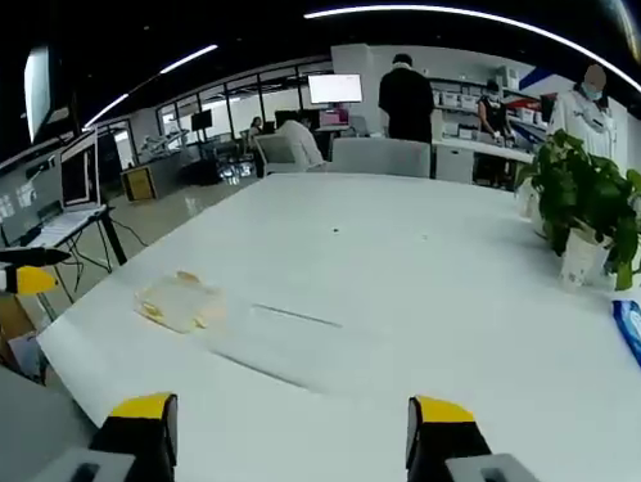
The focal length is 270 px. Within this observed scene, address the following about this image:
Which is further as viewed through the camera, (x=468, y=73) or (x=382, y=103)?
(x=468, y=73)

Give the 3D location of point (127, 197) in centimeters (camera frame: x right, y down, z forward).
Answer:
(-376.9, -98.0, 434.8)

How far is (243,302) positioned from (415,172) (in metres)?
0.963

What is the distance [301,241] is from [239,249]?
0.466 feet

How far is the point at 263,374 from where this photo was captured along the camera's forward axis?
29.4cm

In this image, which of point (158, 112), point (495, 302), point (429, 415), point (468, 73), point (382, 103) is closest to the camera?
point (429, 415)

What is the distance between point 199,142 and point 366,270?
565.8 centimetres

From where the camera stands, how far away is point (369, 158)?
1.158 meters

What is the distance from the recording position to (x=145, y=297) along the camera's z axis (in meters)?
0.447

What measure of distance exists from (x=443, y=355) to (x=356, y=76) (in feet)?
10.674

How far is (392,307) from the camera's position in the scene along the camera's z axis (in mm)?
392

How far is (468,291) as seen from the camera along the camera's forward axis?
0.410 m

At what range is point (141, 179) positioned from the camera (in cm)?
405.4

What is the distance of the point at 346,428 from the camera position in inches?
8.89

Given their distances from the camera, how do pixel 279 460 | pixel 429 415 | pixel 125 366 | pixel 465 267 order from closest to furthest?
pixel 429 415 < pixel 279 460 < pixel 125 366 < pixel 465 267

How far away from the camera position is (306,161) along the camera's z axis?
2361 mm

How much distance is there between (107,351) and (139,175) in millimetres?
4926

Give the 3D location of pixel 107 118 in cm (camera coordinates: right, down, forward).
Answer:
(-489.2, -313.0, 448.0)

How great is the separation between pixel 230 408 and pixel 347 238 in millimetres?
435

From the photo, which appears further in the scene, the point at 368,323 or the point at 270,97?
the point at 270,97

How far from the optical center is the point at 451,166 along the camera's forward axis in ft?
8.297

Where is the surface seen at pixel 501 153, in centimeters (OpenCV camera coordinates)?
(206.3, -102.9, 245.5)

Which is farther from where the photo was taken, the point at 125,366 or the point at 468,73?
the point at 468,73
